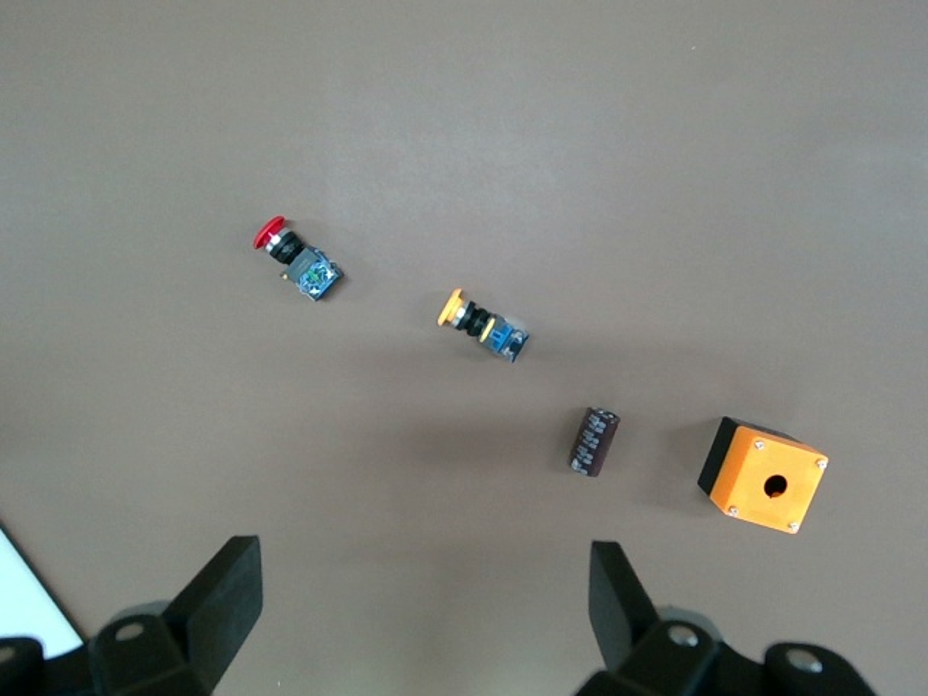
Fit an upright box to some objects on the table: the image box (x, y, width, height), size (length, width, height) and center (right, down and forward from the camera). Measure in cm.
yellow push button switch: [699, 418, 129, 116]; [8.3, 7.8, 6.3]; [27.5, 11.3, 52.3] cm
black cylindrical capacitor: [570, 407, 51, 70]; [6.3, 2.9, 2.8]; [12.3, 8.8, 53.9] cm

